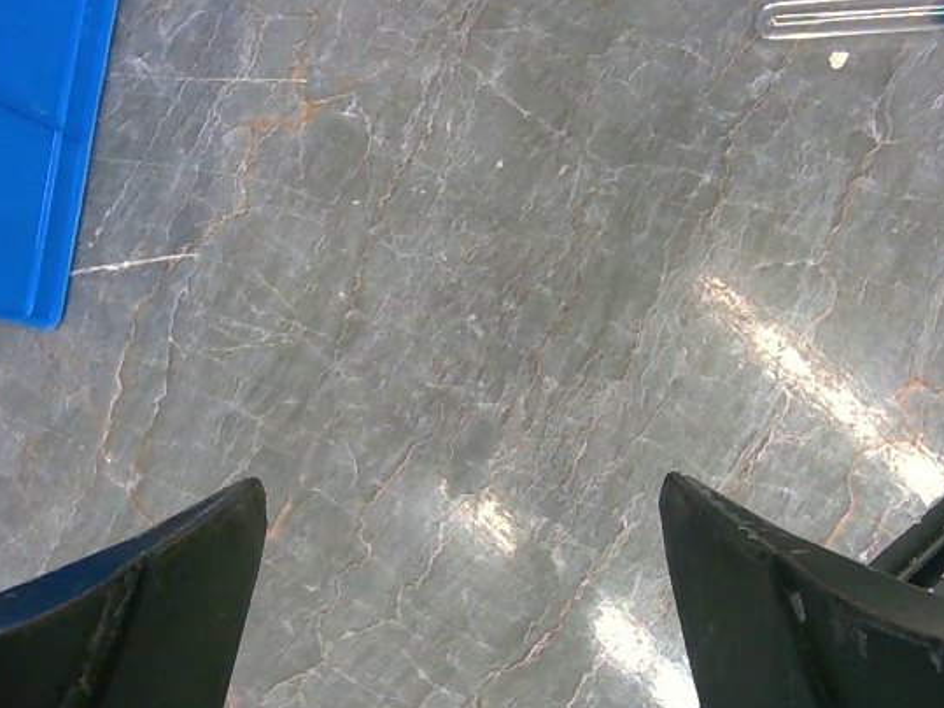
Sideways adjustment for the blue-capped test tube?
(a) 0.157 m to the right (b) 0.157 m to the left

(a)

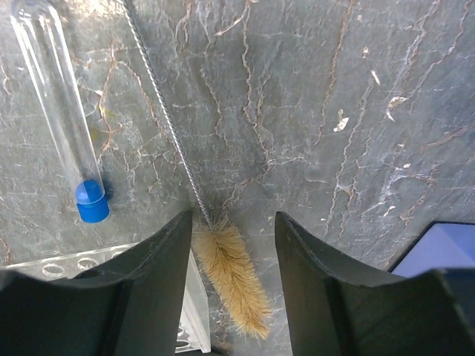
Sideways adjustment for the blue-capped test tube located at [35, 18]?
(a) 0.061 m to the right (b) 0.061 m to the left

(b)

